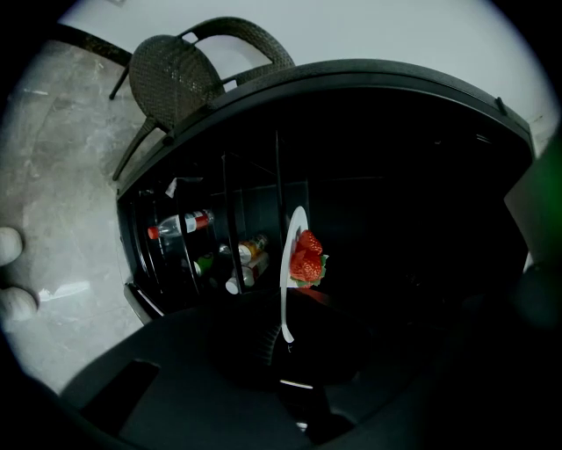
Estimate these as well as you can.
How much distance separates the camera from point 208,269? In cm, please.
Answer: 41.6 centimeters.
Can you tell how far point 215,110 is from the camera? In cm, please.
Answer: 9.5 centimeters.
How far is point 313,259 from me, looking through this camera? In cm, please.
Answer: 12.3 centimeters.
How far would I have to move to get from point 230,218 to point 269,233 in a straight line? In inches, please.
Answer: 10.3 inches.
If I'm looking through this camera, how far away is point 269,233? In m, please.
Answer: 0.423 meters.
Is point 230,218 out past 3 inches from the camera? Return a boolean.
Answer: True
